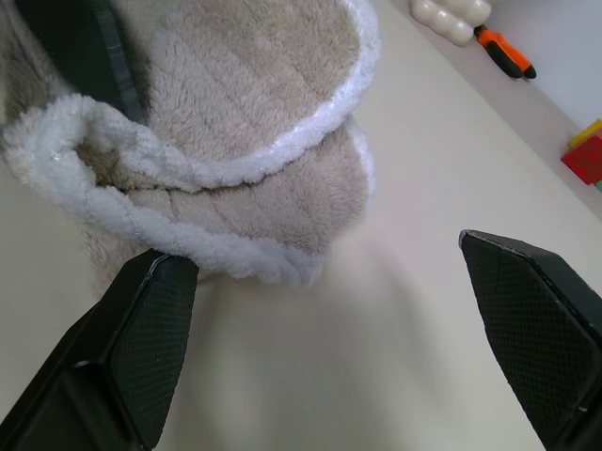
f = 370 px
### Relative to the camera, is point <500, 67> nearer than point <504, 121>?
no

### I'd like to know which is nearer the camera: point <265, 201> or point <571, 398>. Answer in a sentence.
Of point <265, 201> and point <571, 398>, the shallower in depth is point <571, 398>.

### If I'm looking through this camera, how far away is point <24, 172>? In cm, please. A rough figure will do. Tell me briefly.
The scene depth at point <24, 172> is 7 centimeters.

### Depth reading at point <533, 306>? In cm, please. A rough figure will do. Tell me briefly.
Point <533, 306> appears at a camera distance of 7 centimeters.

